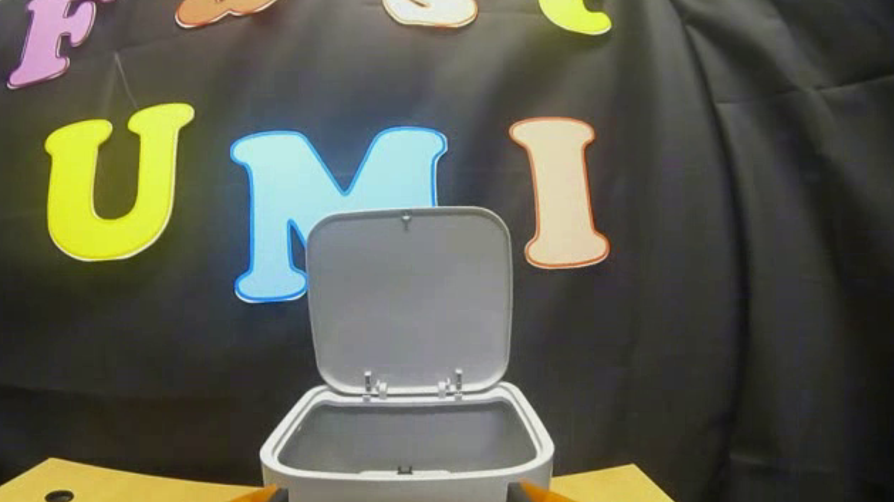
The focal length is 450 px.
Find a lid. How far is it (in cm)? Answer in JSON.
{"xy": [408, 268], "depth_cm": 43.1}
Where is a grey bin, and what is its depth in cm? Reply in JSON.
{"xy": [395, 452], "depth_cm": 45.9}
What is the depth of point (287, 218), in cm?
68.3
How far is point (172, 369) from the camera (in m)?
0.66
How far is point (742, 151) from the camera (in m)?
0.65
